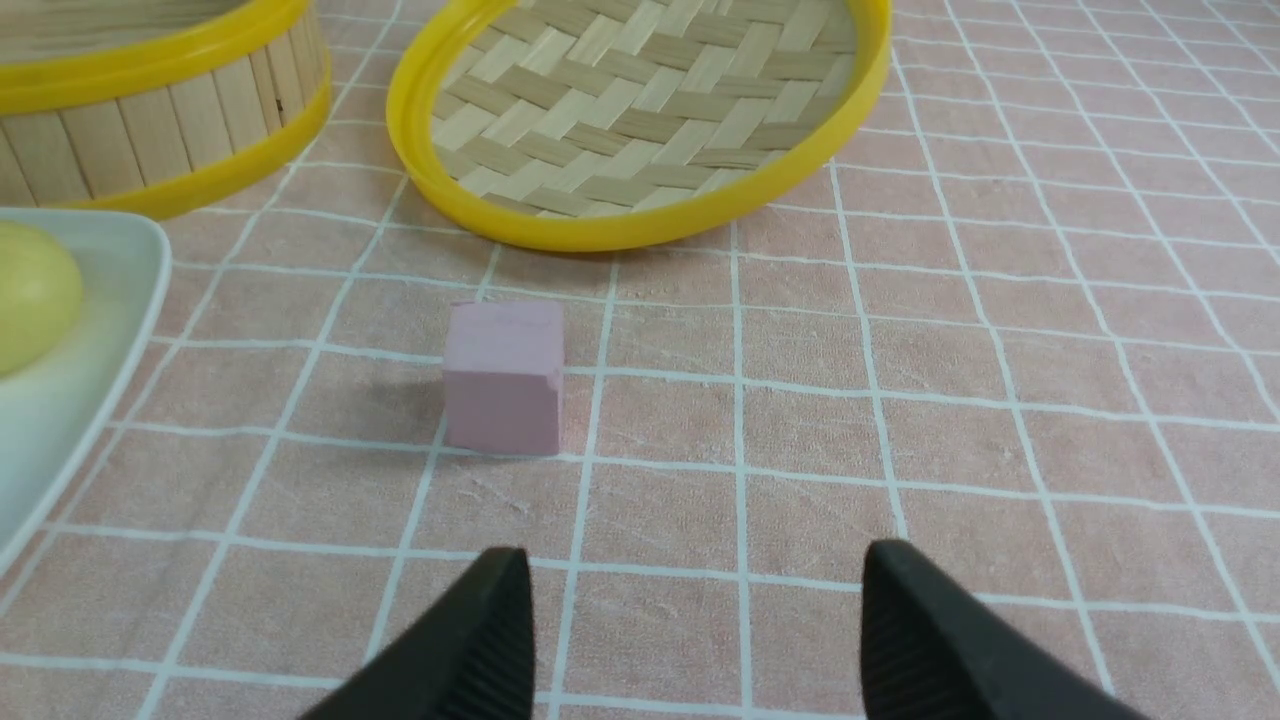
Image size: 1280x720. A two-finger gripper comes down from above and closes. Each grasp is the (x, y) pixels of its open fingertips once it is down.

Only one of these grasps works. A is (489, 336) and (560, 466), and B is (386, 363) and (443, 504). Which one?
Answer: A

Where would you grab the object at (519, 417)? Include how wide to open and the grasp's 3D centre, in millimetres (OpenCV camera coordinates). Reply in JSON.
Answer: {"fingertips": [[422, 393], [597, 398]], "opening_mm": 56, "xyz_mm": [-48, 6, 292]}

